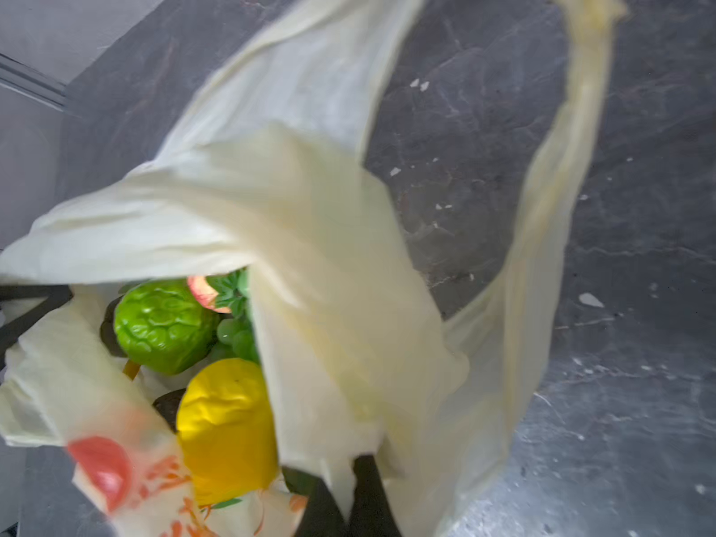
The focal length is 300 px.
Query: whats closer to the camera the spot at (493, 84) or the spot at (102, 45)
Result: The spot at (493, 84), by the look of it.
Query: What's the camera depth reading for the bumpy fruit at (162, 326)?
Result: I'd say 18.9 cm.
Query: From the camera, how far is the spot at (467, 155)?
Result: It's about 17.6 cm away.
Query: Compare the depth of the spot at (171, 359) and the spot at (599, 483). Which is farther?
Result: The spot at (171, 359) sits farther back.
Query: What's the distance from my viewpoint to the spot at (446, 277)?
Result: 17.5 cm, roughly.
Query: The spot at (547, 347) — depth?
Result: Roughly 14.9 cm from the viewpoint.
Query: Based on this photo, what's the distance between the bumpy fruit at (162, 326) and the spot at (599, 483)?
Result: Roughly 24.4 cm.
